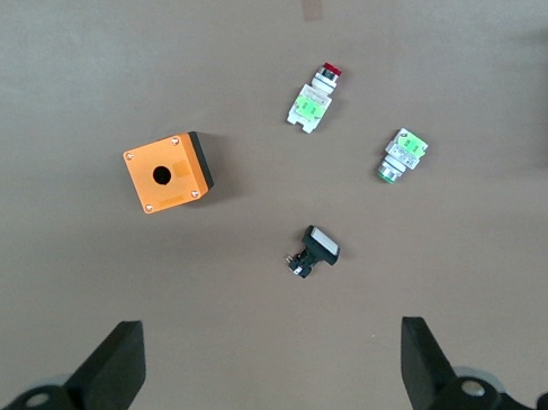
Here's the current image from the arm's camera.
How far must I push the gripper forward so the fingertips line up with the orange box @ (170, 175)? (in cm) approx. 34.5 cm
From what the wrist cam shows, up or down to be dead-on the orange box? up
Is the orange box to the gripper's left or to its right? left
